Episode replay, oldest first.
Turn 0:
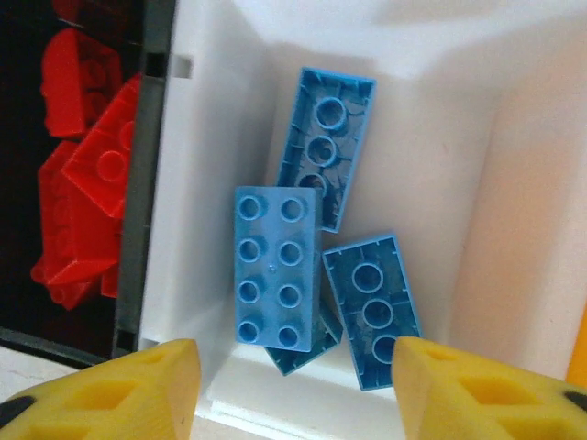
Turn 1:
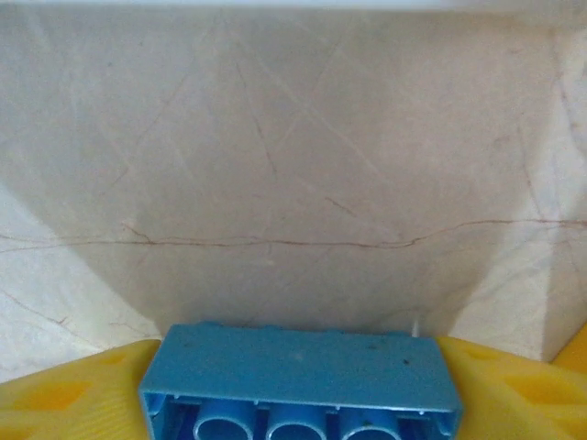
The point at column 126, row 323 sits 3.7 inches from the camera.
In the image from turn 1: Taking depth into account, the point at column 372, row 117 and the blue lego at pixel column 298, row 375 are 2.1 inches apart.
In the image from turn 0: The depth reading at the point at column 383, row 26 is 4.7 inches.
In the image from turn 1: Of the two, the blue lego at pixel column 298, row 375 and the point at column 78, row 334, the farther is the point at column 78, row 334.
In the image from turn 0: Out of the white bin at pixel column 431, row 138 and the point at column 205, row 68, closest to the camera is the point at column 205, row 68.
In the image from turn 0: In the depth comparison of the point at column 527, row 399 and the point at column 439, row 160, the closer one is the point at column 527, row 399.
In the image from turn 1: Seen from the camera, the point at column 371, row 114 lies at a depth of 2.7 inches.
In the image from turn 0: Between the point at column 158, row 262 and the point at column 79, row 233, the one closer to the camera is the point at column 158, row 262.
